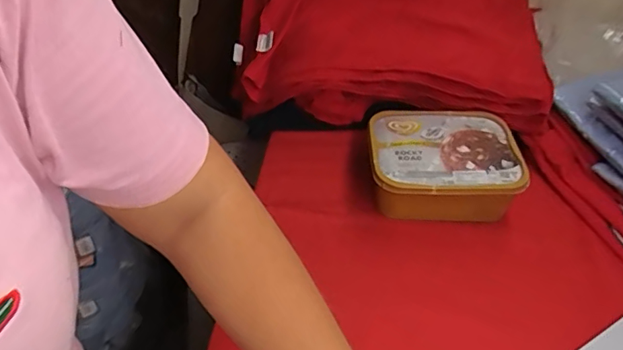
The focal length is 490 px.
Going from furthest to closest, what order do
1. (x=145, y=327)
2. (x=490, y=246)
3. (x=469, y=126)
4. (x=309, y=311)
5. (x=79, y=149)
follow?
1. (x=145, y=327)
2. (x=469, y=126)
3. (x=490, y=246)
4. (x=309, y=311)
5. (x=79, y=149)

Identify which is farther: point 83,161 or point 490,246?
point 490,246

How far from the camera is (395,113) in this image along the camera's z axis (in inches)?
28.83

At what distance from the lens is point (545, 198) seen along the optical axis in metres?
0.72

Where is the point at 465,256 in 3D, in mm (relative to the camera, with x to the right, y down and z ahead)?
(191, 101, 610)

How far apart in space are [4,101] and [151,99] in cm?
8.7

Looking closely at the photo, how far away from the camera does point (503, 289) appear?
1.911 ft

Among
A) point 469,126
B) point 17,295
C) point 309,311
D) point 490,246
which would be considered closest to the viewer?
point 17,295

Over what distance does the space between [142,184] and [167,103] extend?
0.181ft

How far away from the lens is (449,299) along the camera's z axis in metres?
0.56

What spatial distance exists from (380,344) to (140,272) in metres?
0.83

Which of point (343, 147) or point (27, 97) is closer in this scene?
point (27, 97)

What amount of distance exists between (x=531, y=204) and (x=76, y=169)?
2.037ft

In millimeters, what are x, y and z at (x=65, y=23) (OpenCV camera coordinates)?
(-121, -75, 243)

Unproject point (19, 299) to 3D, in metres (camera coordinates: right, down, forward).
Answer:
(-0.138, 0.059, 0.234)

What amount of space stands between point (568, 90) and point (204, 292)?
66.3 centimetres

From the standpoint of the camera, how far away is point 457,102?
74.7cm

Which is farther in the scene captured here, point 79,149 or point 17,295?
point 79,149

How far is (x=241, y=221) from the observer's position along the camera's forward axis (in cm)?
35.4

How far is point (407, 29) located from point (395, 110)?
5.85 inches

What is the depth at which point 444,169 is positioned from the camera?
654mm

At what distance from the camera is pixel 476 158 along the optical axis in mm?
664

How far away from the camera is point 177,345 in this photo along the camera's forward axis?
1.20 meters
